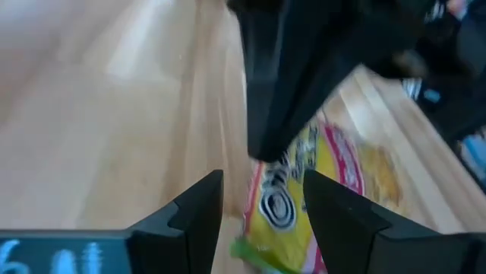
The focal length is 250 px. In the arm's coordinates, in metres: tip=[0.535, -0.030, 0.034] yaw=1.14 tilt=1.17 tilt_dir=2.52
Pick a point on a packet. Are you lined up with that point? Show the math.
Packet: pixel (276, 244)
Where the gripper would land if lowered straight down: (256, 195)
Error right in the image ≈ 0.010 m
Error up in the image ≈ -0.021 m
Image right, in the arm's axes = (cos(yaw), sin(yaw)) = (cos(1.14), sin(1.14)) = (0.418, 0.909)
Image up, in the arm's axes = (-sin(yaw), cos(yaw)) = (-0.909, 0.418)
Move = error right × image right + error up × image up = 0.010 × (0.418, 0.909) + (-0.021) × (-0.909, 0.418) = (0.023, 0.000) m
New position = tip + move = (0.535, -0.030) + (0.023, 0.000) = (0.558, -0.030) m
Length of the move = √(0.023² + 0.000²) = 0.023 m
Lined up (within 0.02 m)? 0.023 ≥ 0.02, so no
